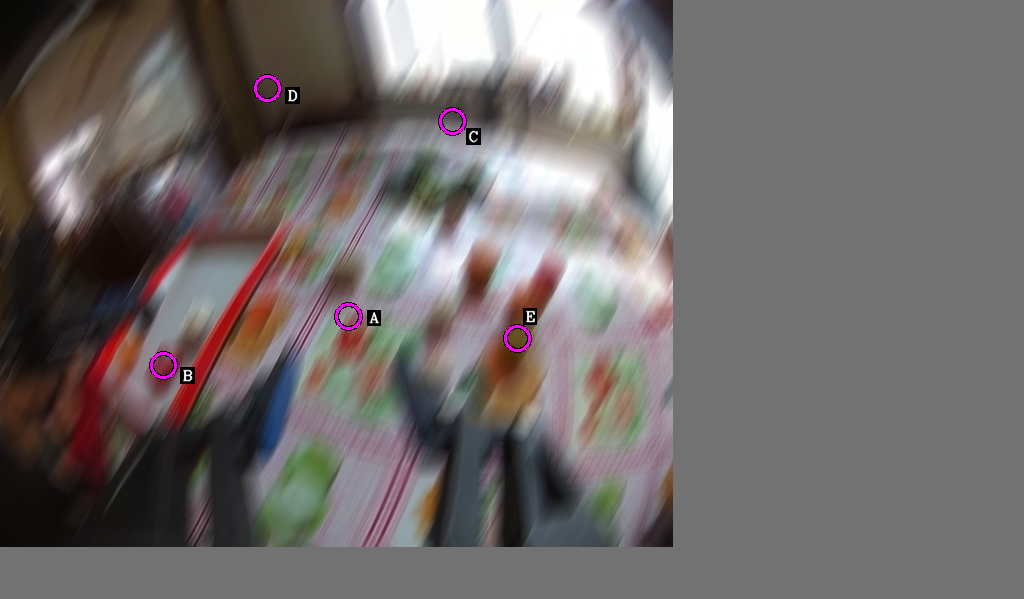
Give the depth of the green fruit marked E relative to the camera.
6.8 inches
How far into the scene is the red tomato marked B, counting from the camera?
8.5 inches
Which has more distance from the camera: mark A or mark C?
Mark C
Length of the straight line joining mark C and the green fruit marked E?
58.6 inches
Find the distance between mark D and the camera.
55.8 inches
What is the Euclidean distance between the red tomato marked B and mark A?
8.0 inches
